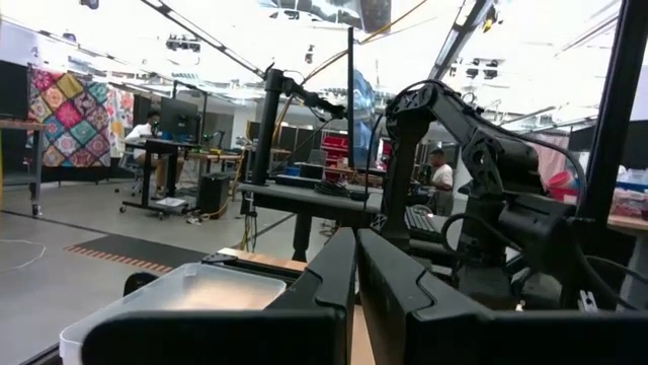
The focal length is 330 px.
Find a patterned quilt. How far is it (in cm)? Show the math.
Location: (68, 97)
Opposite edges: (70, 74), (70, 166)
Apparent size = 166 − 74 = 92 px
True size ≈ 136.5 cm
Depth = focal length × true size ÷ apparent size = 330 × 136.5 ÷ 92 = 489.6 cm
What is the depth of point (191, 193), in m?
4.817
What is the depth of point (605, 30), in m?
3.559
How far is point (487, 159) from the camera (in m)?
0.391
